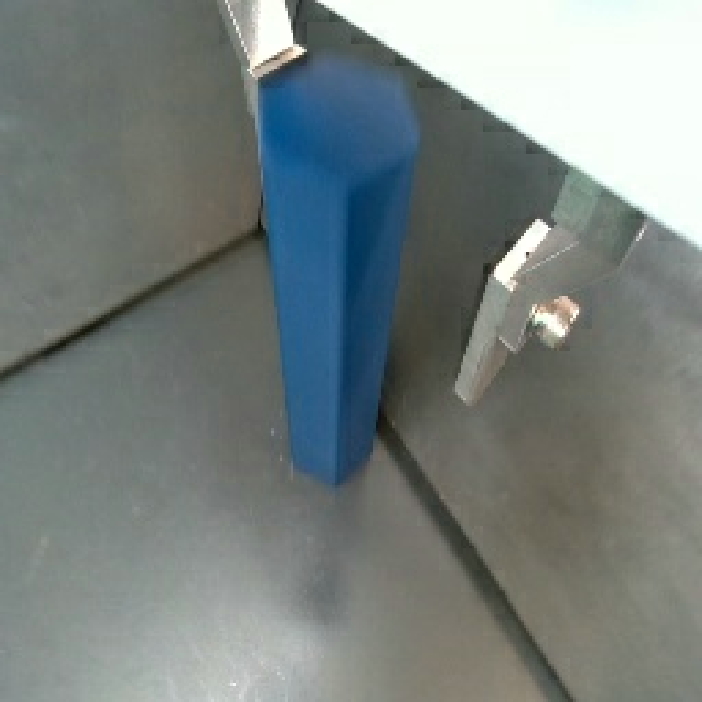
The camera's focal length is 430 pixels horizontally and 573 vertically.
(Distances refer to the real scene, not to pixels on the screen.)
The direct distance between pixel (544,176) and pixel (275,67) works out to 140 mm.
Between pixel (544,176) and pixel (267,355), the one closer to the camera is pixel (544,176).
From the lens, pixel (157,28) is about 268 mm away.
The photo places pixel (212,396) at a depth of 255 mm.
